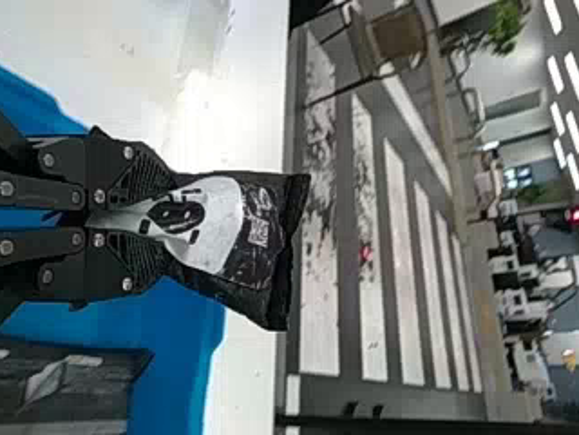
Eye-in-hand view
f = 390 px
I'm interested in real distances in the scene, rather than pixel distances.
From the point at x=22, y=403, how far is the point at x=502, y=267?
I'd say 6576 millimeters.
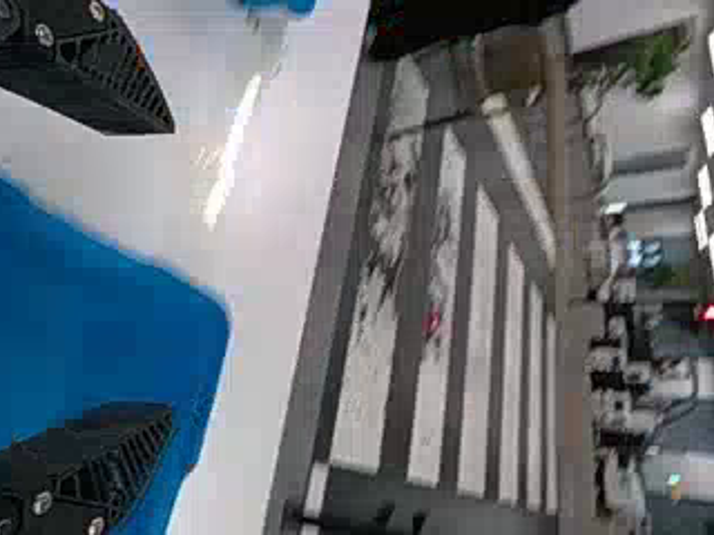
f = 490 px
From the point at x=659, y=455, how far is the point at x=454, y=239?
I'd say 4214 millimeters.
